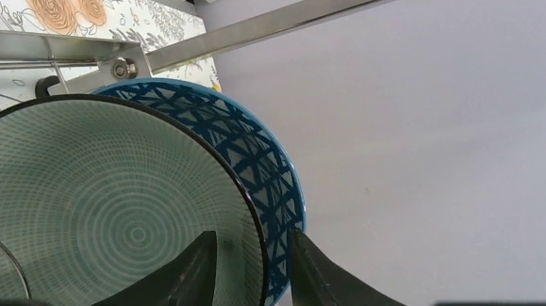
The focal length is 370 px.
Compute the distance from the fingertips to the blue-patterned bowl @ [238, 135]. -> 4.2 centimeters
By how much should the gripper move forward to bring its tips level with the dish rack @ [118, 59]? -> 8.3 centimeters
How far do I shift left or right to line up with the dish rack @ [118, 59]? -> 6.6 centimeters left
